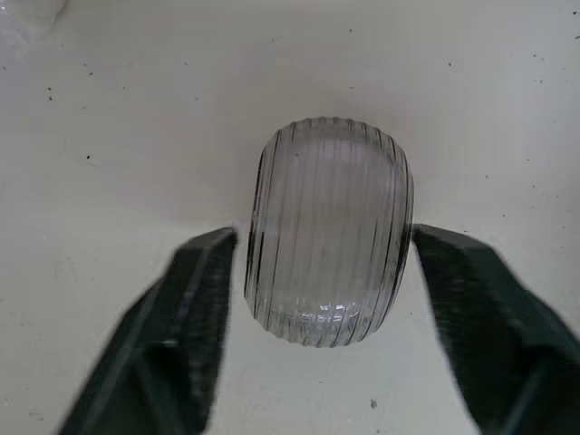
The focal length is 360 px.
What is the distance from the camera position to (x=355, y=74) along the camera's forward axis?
4.50 inches

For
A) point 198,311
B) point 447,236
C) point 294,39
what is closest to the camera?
point 198,311

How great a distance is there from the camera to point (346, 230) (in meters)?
0.090

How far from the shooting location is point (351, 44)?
0.374ft

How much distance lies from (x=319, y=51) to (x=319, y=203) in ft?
0.182

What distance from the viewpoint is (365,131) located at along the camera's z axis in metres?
0.095

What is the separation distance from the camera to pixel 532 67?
0.118 meters

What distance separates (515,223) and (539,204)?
0.036 ft

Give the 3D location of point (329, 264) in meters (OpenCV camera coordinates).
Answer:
(0.010, 0.012, 0.090)

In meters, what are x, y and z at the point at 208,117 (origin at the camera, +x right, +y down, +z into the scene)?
(-0.026, -0.032, 0.114)

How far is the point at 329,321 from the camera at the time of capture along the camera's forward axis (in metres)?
0.094

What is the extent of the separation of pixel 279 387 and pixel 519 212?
101mm

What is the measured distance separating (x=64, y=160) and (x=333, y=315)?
99mm

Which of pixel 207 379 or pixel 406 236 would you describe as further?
pixel 406 236

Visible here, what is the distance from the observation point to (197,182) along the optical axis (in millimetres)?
115

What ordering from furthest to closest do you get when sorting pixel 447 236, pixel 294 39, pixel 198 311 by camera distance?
pixel 294 39 > pixel 447 236 > pixel 198 311

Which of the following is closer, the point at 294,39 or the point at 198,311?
the point at 198,311

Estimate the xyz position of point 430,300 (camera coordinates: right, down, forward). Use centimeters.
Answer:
(3.5, 2.1, 9.0)

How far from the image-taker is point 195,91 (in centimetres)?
11.4

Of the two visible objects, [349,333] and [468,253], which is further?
[349,333]

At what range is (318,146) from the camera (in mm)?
93
